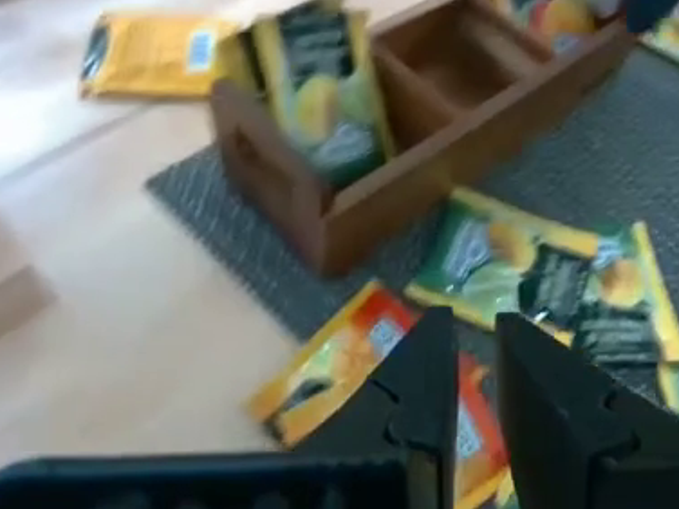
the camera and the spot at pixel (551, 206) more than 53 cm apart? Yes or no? No.
